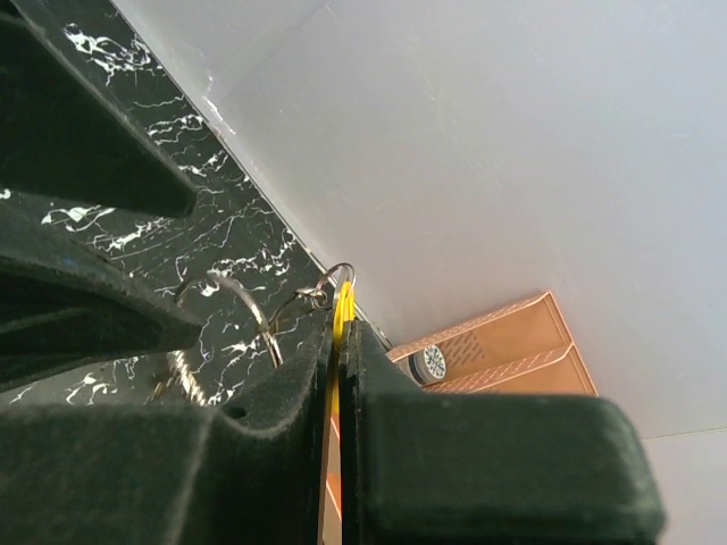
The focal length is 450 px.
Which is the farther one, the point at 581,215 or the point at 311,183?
the point at 311,183

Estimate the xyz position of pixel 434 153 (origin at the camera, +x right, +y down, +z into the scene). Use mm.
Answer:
(95, -166, 603)

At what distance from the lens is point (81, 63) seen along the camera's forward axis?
126mm

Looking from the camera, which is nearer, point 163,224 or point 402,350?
point 163,224

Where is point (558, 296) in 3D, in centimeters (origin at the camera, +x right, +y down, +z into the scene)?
(28.2, 2.9, 64.7)

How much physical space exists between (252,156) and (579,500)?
0.698 meters

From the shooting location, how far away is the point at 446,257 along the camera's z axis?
0.677 meters

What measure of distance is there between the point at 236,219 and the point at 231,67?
216 millimetres

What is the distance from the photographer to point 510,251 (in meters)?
0.639

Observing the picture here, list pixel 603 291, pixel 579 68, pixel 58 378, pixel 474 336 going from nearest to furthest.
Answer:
pixel 58 378 → pixel 579 68 → pixel 603 291 → pixel 474 336

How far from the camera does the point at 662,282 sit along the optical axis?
22.89 inches

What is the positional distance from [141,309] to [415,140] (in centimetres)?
54.2

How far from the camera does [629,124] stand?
20.13 inches

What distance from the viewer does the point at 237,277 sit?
58.1cm

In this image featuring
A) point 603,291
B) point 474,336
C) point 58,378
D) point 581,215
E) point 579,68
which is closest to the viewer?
point 58,378

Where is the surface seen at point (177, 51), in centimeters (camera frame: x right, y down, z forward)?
(-26.7, -32.2, 63.2)

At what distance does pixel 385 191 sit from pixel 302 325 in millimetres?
227

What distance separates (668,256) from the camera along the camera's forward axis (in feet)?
1.852

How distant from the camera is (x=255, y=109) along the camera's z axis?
646mm

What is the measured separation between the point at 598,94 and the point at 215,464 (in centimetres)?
59.2

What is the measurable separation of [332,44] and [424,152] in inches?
7.16

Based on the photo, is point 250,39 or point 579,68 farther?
point 250,39

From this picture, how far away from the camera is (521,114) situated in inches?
21.42
